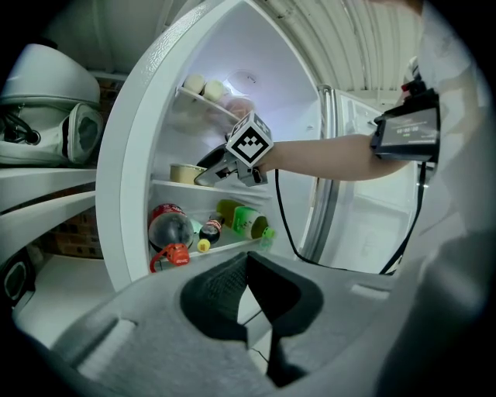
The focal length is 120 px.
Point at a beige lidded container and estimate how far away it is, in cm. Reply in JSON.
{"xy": [185, 172], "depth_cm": 25.3}
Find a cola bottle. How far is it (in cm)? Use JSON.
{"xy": [167, 229], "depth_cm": 20.8}
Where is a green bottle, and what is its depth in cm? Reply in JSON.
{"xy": [246, 221], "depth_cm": 41.7}
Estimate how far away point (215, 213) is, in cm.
50.4
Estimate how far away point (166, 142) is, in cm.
38.5
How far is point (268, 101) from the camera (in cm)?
42.3
